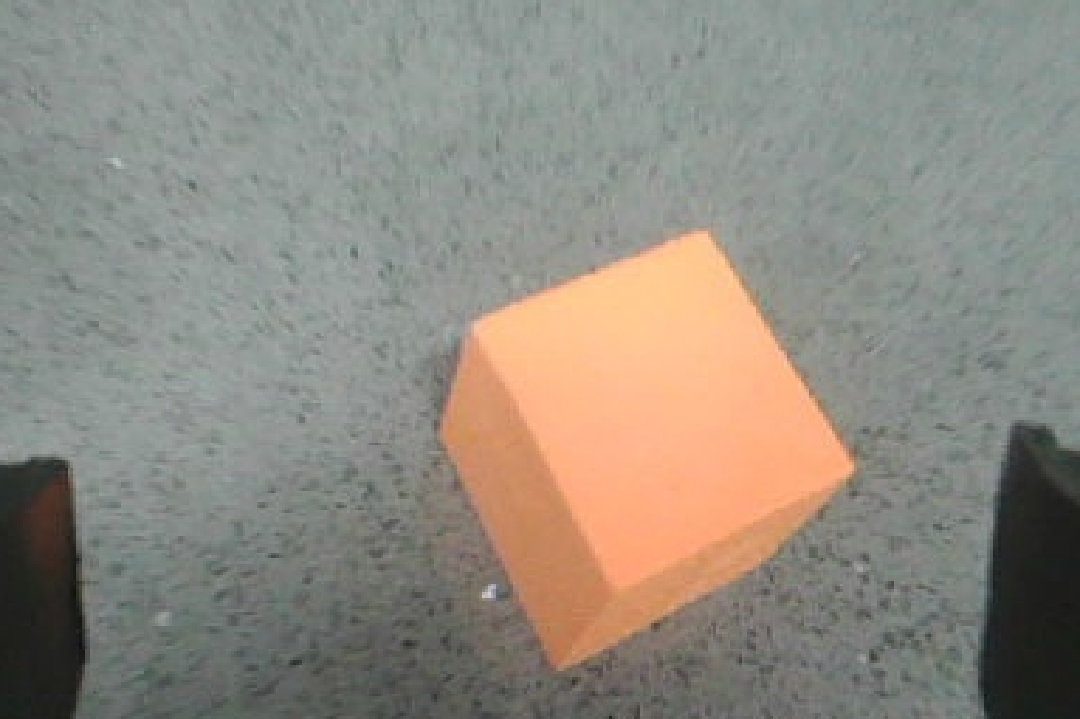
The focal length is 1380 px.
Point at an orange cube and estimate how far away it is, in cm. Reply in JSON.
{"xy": [635, 435], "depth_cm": 27.5}
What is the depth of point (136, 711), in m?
0.287
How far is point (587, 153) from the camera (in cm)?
38.6
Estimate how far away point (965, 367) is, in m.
0.371
